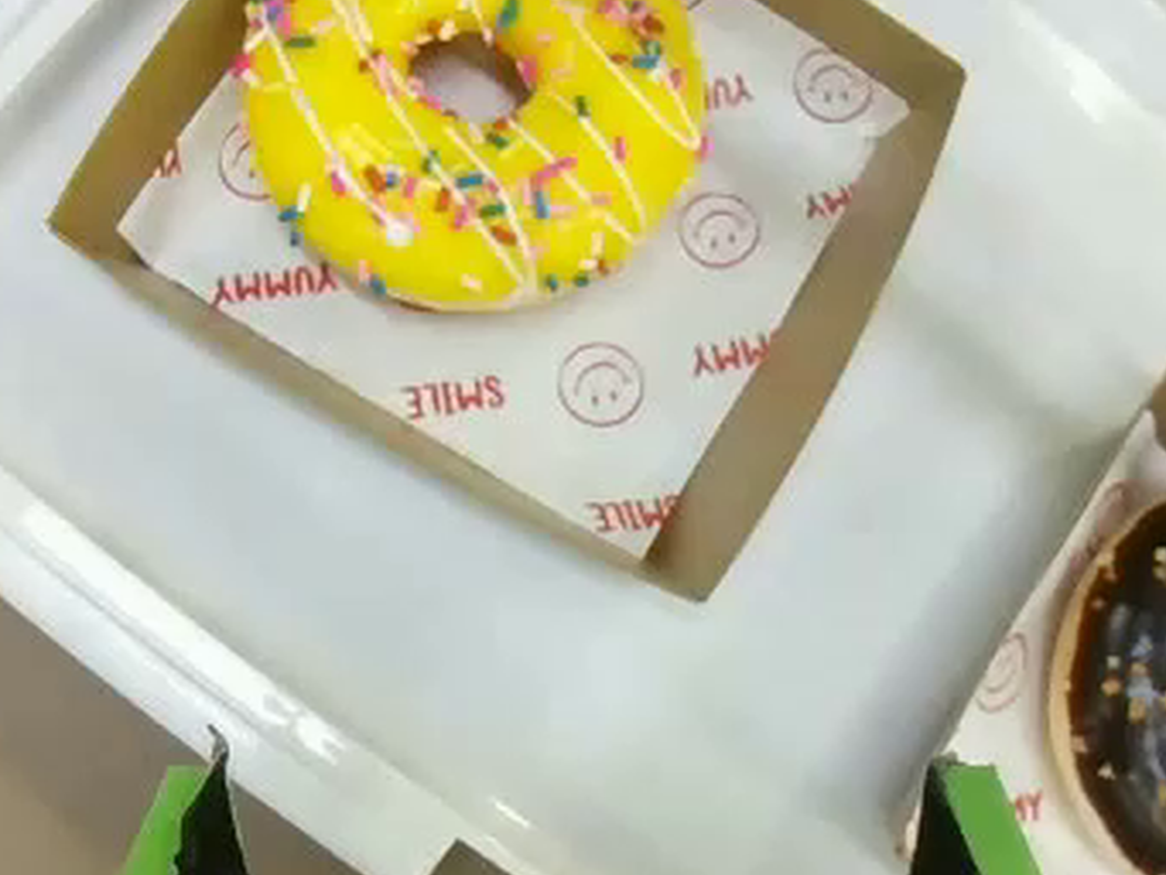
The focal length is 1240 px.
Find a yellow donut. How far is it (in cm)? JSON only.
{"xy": [449, 210], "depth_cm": 22.1}
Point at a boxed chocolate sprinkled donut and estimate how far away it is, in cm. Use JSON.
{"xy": [1140, 712], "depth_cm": 22.9}
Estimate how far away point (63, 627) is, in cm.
21.3
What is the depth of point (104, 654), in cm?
21.4
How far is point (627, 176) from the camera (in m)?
0.230
